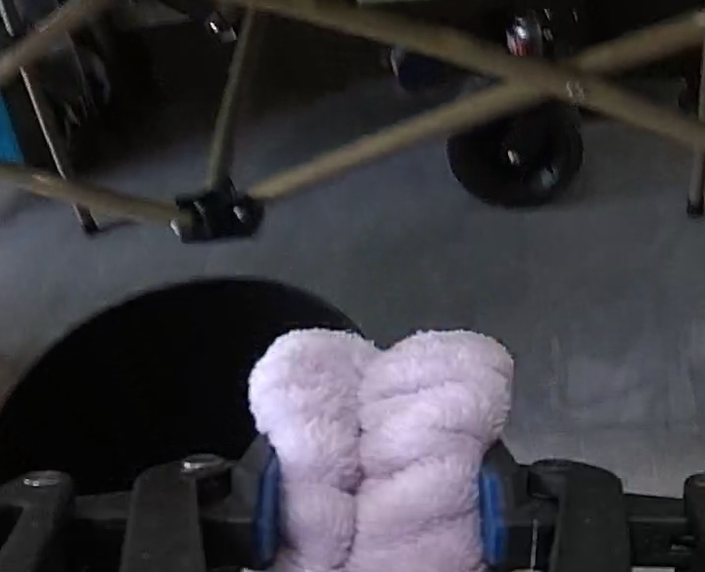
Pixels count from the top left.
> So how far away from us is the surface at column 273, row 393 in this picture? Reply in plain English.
Relative to the camera, the surface at column 273, row 393 sits at a depth of 4.7 inches.
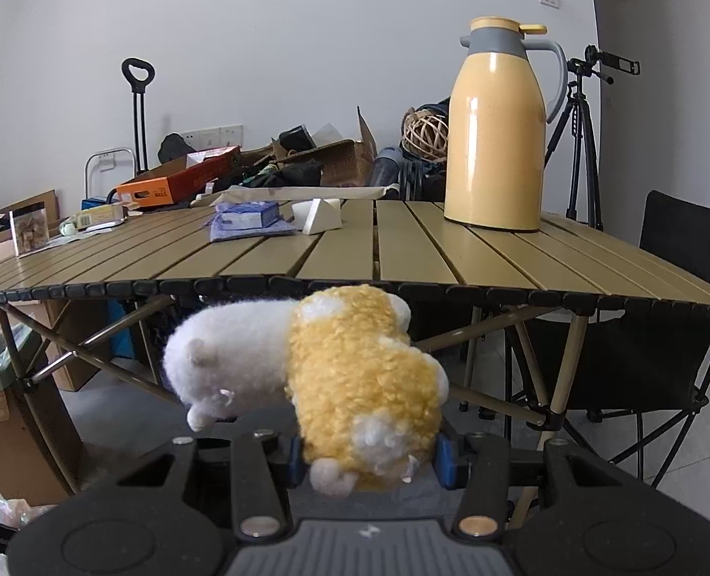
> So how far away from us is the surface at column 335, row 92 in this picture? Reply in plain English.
Relative to the camera, the surface at column 335, row 92 sits at a depth of 47.3 inches.
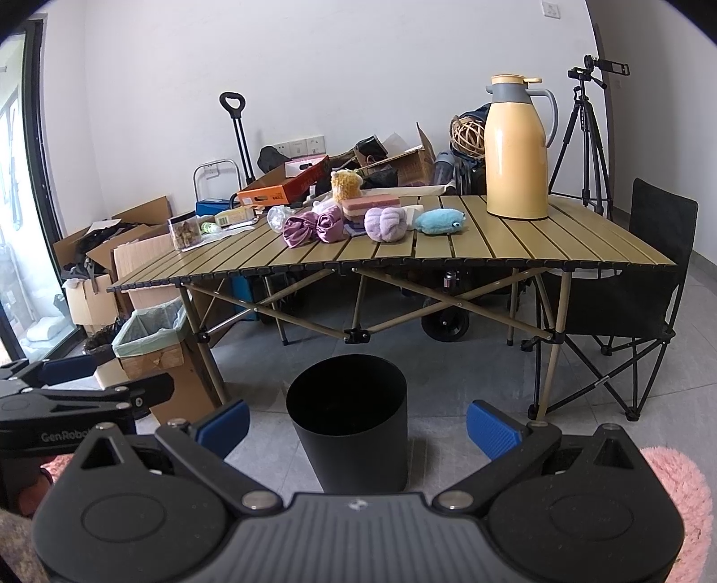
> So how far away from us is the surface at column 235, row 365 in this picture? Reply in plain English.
Relative to the camera, the surface at column 235, row 365 sits at a depth of 46.2 inches.
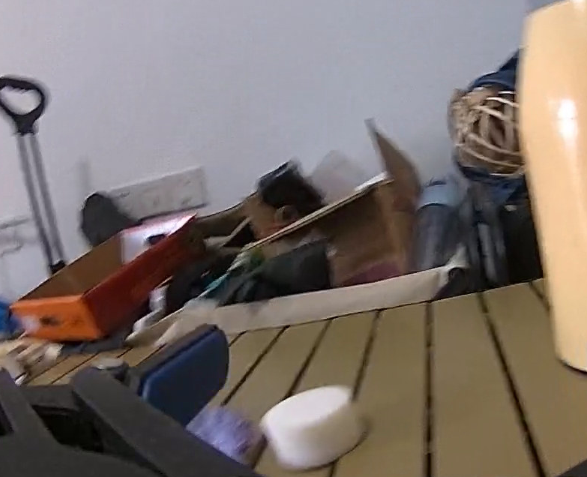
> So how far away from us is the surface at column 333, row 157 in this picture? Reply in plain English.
Relative to the camera, the surface at column 333, row 157 sits at a depth of 42.4 inches.
